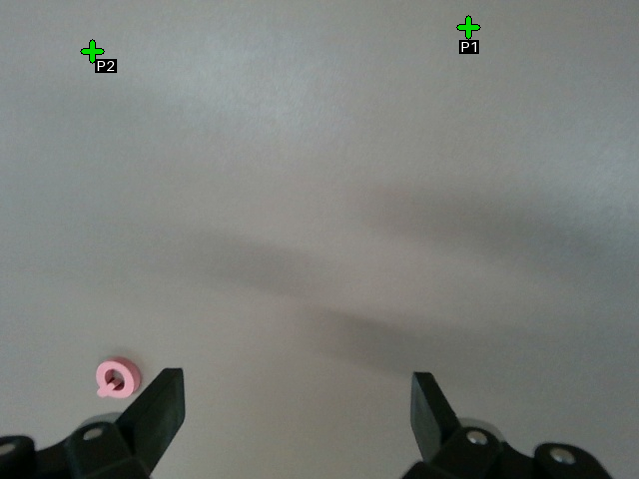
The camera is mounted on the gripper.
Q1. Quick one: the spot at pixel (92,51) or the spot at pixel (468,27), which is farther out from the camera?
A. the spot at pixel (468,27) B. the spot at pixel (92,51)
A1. B

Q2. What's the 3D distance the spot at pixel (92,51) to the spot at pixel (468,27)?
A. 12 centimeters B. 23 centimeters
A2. B

